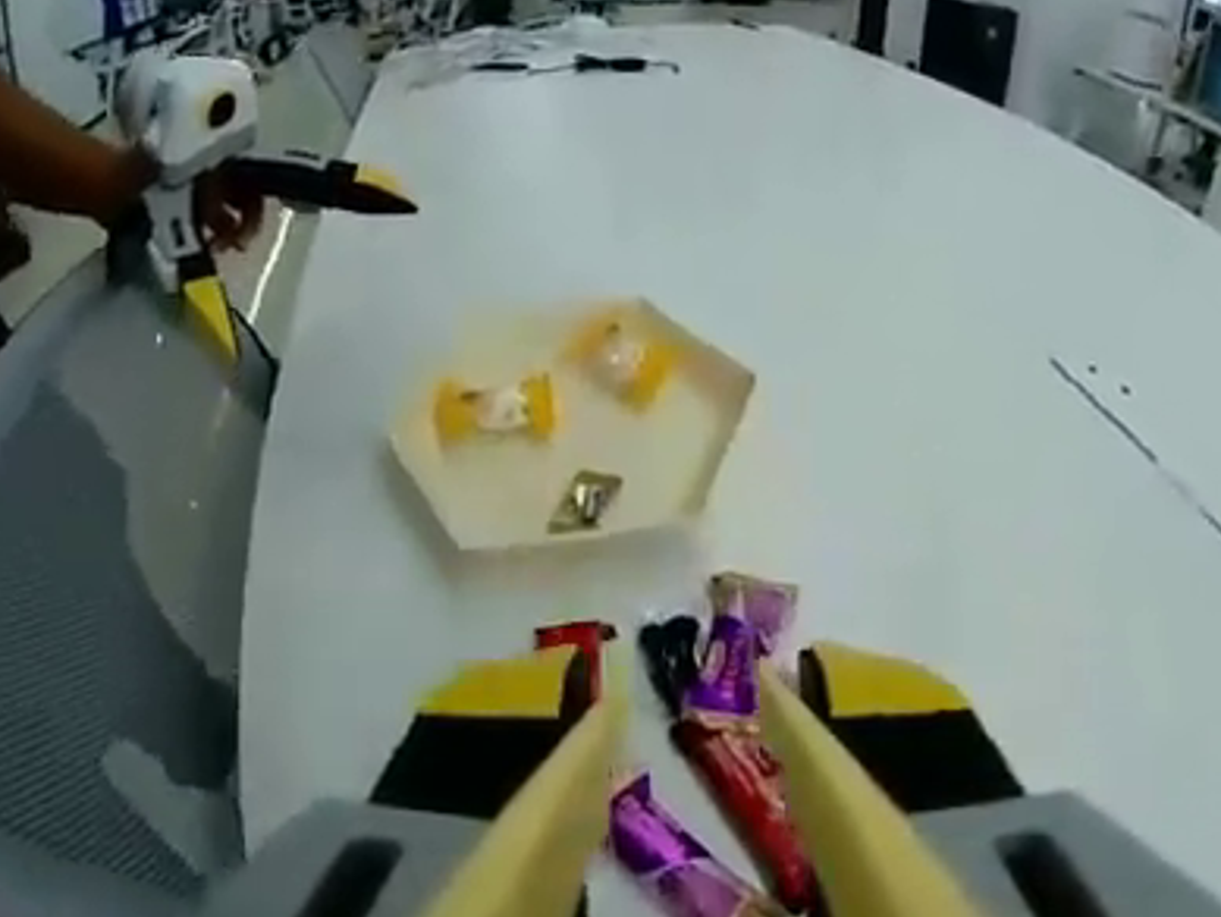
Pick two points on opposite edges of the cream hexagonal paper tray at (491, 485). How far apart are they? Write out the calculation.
Physical span ~ 21.0 cm
Edges: (394, 446), (746, 402)
Span in the image = sqrt((746 - 394)**2 + (446 - 402)**2) = 355 px
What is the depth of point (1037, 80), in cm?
245.3
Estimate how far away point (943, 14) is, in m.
2.45
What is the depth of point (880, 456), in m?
0.39
